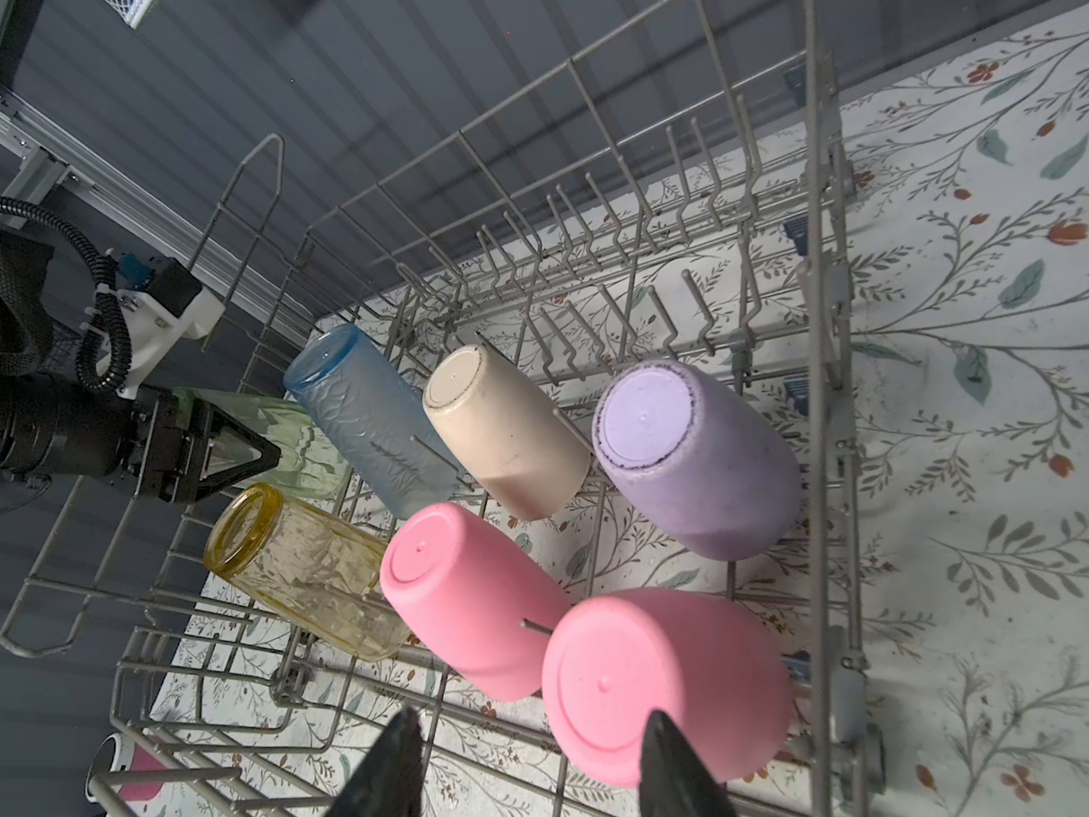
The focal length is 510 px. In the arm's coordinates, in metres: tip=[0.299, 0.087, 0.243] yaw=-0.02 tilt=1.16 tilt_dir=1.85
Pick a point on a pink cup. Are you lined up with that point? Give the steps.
Pink cup: at (665, 681)
Going straight down, the gripper lands at: (787, 783)
Error right in the picture ≈ -0.003 m
Error up in the picture ≈ 0.023 m
Picture right, in the arm's axes = (cos(yaw), sin(yaw)) = (cos(-0.02), sin(-0.02)) = (1.000, -0.020)
Picture up, in the arm's axes = (-sin(yaw), cos(yaw)) = (0.020, 1.000)
Move = error right · picture right + error up · picture up = -0.003 · (1.000, -0.020) + 0.023 · (0.020, 1.000) = (-0.003, 0.023) m
New position = tip + move = (0.299, 0.087) + (-0.003, 0.023) = (0.296, 0.110) m
Distance to move = √((-0.003)² + 0.023²) = 0.023 m
Lined up (within 0.02 m)? 0.023 ≥ 0.02, so no
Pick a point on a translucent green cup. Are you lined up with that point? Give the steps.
Translucent green cup: at (293, 443)
Going straight down, the gripper lands at: (787, 783)
Error right in the picture ≈ -0.317 m
Error up in the picture ≈ 0.248 m
Picture right, in the arm's axes = (cos(yaw), sin(yaw)) = (cos(-0.02), sin(-0.02)) = (1.000, -0.020)
Picture up, in the arm's axes = (-sin(yaw), cos(yaw)) = (0.020, 1.000)
Move = error right · picture right + error up · picture up = -0.317 · (1.000, -0.020) + 0.248 · (0.020, 1.000) = (-0.312, 0.254) m
New position = tip + move = (0.299, 0.087) + (-0.312, 0.254) = (-0.013, 0.341) m
Distance to move = √((-0.312)² + 0.254²) = 0.402 m
Lined up (within 0.02 m)? 0.402 ≥ 0.02, so no
